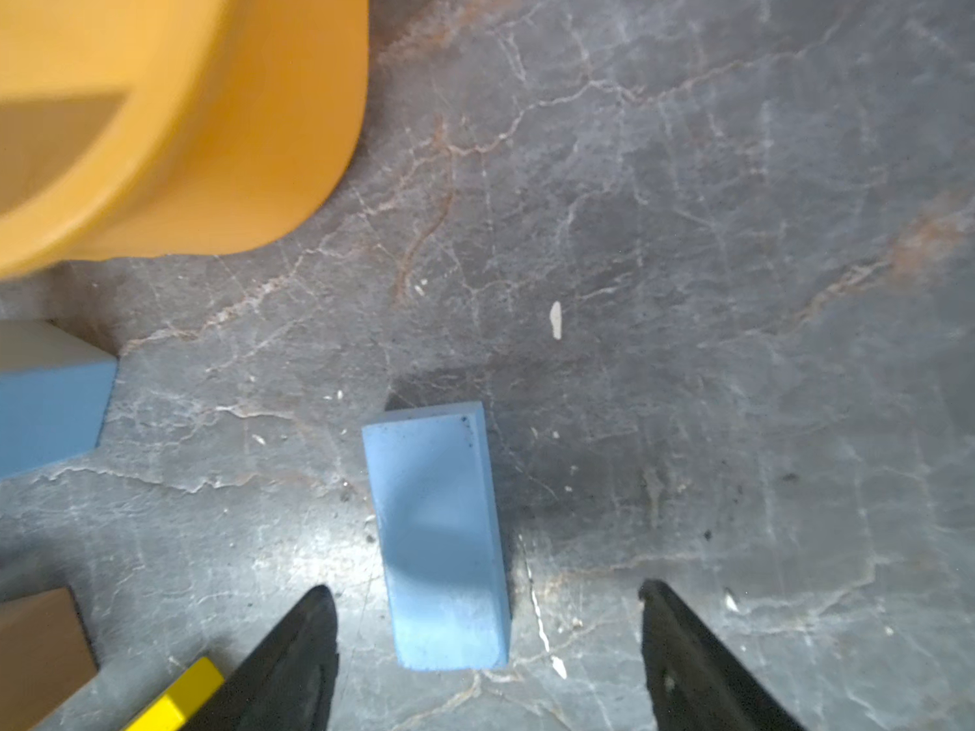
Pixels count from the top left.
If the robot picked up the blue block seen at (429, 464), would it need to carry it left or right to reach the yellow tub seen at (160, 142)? left
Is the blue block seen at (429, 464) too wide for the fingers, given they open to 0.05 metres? no
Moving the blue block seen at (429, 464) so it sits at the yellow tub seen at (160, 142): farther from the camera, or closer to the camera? closer
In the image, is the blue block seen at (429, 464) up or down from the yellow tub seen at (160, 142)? down
